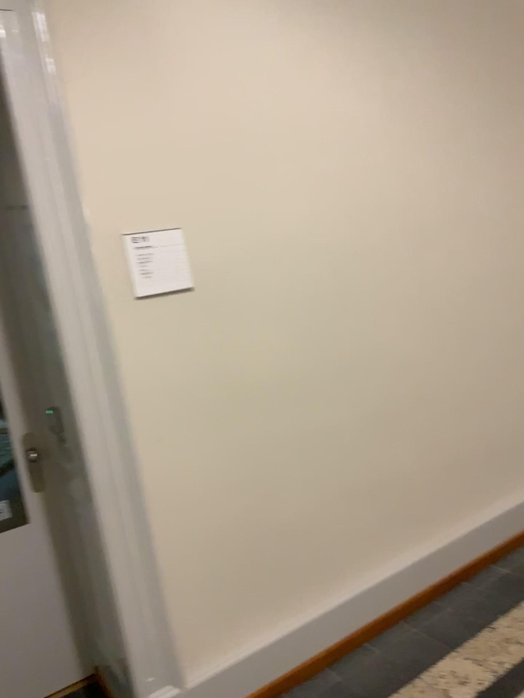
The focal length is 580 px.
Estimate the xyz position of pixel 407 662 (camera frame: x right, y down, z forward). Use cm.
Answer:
(55, 120, 217)

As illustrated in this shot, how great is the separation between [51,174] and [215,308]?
0.68 m

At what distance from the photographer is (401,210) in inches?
99.3

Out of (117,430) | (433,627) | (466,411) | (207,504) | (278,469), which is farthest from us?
(466,411)

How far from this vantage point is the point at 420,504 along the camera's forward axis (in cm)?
257

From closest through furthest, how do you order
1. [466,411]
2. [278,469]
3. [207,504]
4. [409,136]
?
[207,504] < [278,469] < [409,136] < [466,411]

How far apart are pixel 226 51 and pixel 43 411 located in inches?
61.1

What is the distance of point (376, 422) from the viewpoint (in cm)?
244

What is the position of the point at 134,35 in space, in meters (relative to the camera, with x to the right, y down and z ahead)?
(-0.42, -1.01, 1.90)

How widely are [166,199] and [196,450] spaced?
0.87m

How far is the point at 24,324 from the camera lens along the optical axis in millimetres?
2312

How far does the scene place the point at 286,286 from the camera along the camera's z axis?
2217 millimetres

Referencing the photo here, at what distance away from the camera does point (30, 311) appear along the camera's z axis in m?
2.28

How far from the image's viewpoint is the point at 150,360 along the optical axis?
6.35ft

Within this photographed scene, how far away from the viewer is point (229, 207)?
6.87 ft

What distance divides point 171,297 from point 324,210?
2.46ft

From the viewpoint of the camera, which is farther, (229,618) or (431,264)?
(431,264)

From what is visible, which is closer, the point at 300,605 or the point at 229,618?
the point at 229,618

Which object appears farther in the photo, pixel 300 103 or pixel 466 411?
pixel 466 411

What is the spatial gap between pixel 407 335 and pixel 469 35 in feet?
4.90

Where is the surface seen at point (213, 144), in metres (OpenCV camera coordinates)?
(-0.17, -0.70, 2.07)

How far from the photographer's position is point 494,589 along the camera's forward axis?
8.31ft

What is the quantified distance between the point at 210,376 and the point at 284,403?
33 centimetres
